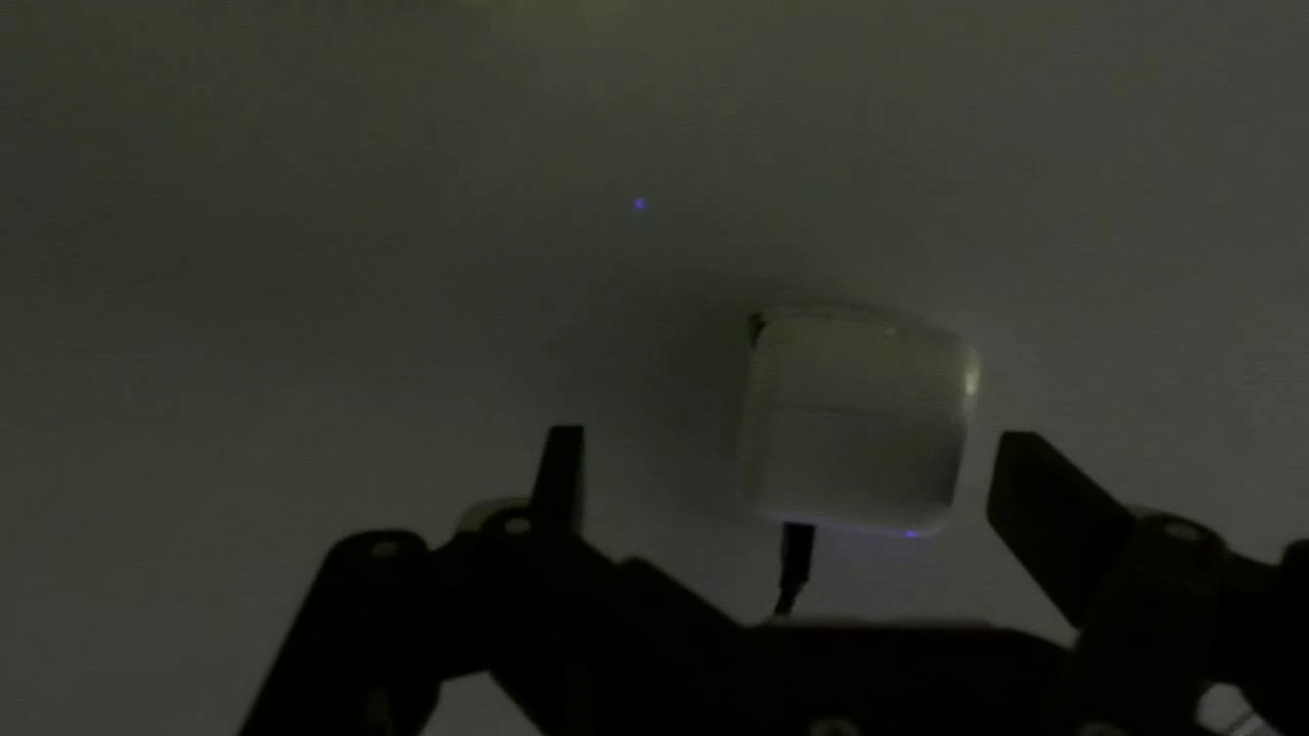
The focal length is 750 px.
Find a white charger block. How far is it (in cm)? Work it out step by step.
Position in the image: (860, 430)
Opposite edges: (742, 407), (967, 429)
Apparent size = √((967 - 742)² + (429 - 407)²) = 226 px
Actual size ≈ 4.8 cm
Depth = focal length × actual size / apparent size = 750 × 4.8 / 226 = 15.9 cm
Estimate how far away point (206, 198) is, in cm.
18.9
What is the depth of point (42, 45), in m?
0.183
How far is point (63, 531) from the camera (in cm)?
21.0
